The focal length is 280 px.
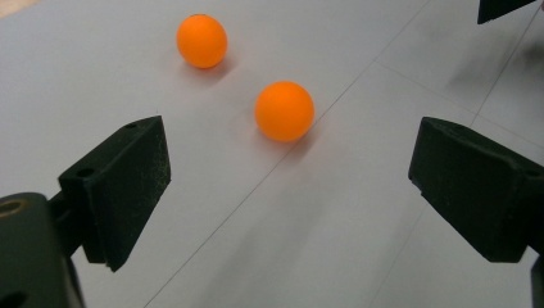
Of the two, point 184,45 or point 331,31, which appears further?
point 331,31

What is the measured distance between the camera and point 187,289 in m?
0.150

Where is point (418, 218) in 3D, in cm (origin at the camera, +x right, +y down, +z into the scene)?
(9.3, 4.1, 17.6)

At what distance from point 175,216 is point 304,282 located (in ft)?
0.283

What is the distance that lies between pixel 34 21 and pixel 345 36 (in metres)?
0.298

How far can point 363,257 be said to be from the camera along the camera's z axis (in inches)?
6.39

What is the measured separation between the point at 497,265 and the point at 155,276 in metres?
0.197

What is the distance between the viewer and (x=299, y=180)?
0.186m

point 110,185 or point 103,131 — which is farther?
point 103,131

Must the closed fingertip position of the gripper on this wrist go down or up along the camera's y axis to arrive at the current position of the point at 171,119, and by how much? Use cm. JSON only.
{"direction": "up", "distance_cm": 2.1}

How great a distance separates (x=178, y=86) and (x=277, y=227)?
13.8 centimetres

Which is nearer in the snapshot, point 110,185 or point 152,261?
point 110,185

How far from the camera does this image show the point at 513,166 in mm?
62

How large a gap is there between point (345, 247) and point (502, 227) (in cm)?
10.7

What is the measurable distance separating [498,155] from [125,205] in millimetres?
92

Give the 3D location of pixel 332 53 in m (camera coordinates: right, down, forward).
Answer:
(0.055, -0.091, 0.250)

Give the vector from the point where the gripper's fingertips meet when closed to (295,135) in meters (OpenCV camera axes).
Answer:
(0.011, -0.007, 0.072)

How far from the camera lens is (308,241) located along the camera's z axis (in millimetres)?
166

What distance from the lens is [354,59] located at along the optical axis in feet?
0.812

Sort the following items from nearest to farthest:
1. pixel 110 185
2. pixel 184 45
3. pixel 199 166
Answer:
1. pixel 110 185
2. pixel 199 166
3. pixel 184 45

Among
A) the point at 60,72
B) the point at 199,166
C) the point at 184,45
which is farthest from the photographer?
the point at 60,72

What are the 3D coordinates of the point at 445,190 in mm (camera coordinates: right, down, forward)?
(51, 11, 81)

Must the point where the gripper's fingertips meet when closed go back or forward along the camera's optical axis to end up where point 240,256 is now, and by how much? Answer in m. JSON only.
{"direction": "forward", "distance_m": 0.053}

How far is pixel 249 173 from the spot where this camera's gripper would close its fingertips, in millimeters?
84

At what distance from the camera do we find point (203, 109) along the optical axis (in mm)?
213

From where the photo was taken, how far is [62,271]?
4.6cm

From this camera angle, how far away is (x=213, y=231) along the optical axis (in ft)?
0.548
